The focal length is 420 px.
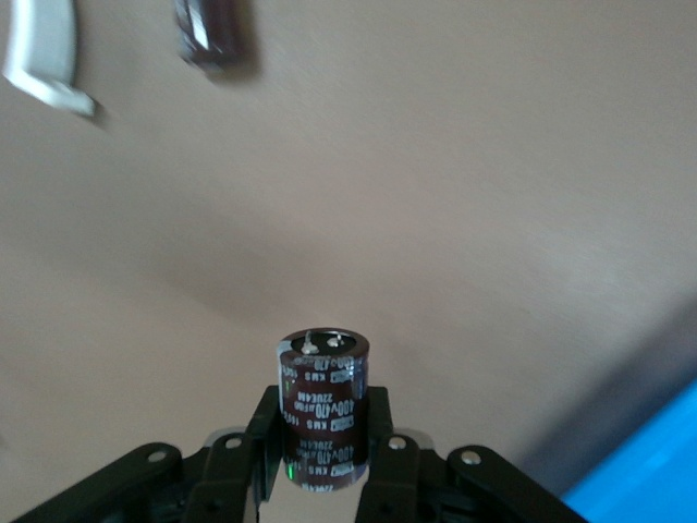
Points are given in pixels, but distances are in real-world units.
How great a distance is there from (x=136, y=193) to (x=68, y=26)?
8.4 cm

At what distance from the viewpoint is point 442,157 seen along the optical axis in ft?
0.70

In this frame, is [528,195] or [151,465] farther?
[528,195]

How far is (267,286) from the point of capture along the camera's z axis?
0.769 feet

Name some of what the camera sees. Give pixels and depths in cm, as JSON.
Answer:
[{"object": "electrolytic capacitor", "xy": [323, 408], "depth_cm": 13.1}]

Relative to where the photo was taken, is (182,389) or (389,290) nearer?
(389,290)

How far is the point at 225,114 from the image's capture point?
21.6 cm

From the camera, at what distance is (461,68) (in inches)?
8.02

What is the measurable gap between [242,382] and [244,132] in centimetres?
14.2

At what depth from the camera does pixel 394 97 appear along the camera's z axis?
0.21m

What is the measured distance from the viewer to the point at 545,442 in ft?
0.80

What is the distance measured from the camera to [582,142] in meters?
0.21

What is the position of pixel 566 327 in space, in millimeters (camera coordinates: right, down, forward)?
(117, 33, 229)

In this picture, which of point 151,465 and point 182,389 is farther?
point 182,389

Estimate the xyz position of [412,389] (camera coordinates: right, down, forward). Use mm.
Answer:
(35, 71, 243)

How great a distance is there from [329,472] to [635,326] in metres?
0.19

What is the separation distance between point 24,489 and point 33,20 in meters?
0.28

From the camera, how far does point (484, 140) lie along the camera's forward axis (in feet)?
0.69
